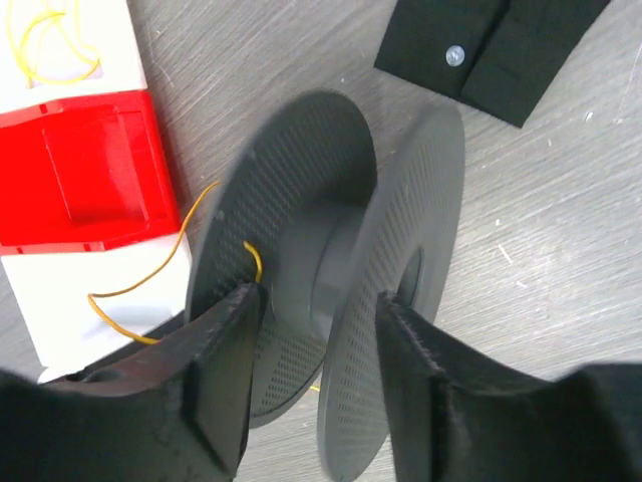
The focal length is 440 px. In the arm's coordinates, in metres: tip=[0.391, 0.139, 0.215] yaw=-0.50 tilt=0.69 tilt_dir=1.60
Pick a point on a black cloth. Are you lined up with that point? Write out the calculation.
Black cloth: at (519, 35)
Spot straight below the gripper: (421, 198)
Gap right in the image ≈ 0.056 m
Gap up in the image ≈ 0.107 m
Image right, in the arm's axes = (cos(yaw), sin(yaw)) = (cos(-0.50), sin(-0.50)) = (0.878, -0.479)
Image up, in the arm's axes = (-sin(yaw), cos(yaw)) = (0.479, 0.878)
Move = gap right × image right + gap up × image up = 0.056 × (0.878, -0.479) + 0.107 × (0.479, 0.878) = (0.100, 0.067) m
New position = tip + move = (0.391, 0.139) + (0.100, 0.067) = (0.491, 0.206) m
Distance to move = √(0.100² + 0.067²) = 0.120 m
Lined up (within 0.02 m)? 0.120 ≥ 0.02, so no
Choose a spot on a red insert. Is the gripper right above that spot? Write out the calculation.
Red insert: at (64, 161)
Spot straight below the gripper: (421, 198)
Gap right in the image ≈ -0.364 m
Gap up in the image ≈ 0.015 m
Image right, in the arm's axes = (cos(yaw), sin(yaw)) = (cos(-0.50), sin(-0.50)) = (0.878, -0.479)
Image up, in the arm's axes = (-sin(yaw), cos(yaw)) = (0.479, 0.878)
Move = gap right × image right + gap up × image up = -0.364 × (0.878, -0.479) + 0.015 × (0.479, 0.878) = (-0.312, 0.188) m
New position = tip + move = (0.391, 0.139) + (-0.312, 0.188) = (0.079, 0.327) m
Distance to move = √((-0.312)² + 0.188²) = 0.364 m
Lined up (within 0.02 m)? 0.364 ≥ 0.02, so no
